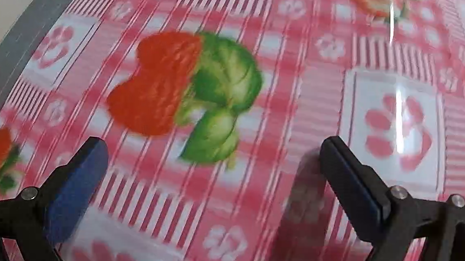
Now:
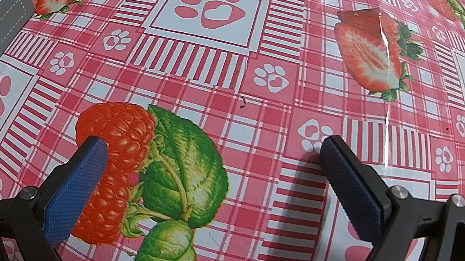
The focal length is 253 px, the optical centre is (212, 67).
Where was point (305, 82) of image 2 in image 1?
[319, 10]
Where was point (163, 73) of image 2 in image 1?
[206, 9]
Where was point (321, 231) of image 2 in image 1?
[342, 119]
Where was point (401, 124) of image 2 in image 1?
[404, 44]
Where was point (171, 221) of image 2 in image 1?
[217, 108]
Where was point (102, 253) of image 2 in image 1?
[158, 142]
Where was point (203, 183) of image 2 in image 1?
[243, 79]
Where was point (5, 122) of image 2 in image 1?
[70, 59]
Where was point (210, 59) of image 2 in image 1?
out of view
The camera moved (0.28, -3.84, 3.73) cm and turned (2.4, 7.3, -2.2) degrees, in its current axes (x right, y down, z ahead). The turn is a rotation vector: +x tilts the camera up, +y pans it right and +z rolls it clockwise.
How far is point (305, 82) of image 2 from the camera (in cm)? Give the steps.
Same point in image 1: (319, 10)
Lens distortion: too large to triangulate
Depth ≈ 13.4 cm
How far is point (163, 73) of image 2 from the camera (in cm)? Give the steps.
Same point in image 1: (206, 9)
Lens distortion: small
Without the rotation = (206, 9) rotated by (-2.4, -7.3, 2.2) degrees = (176, 19)
Parallax in y = 19 - 73 = -54 px
Pixels from centre = 19 - 67 = -48 px
Depth = (focal length · move down - pixels from centre · move ahead) / parallax = (253 · (-3.84) - (-48) · 3.73) / (-54) = (-971.52 - (-179.04)) / (-54) = -792.48 / (-54) = 14.7 cm
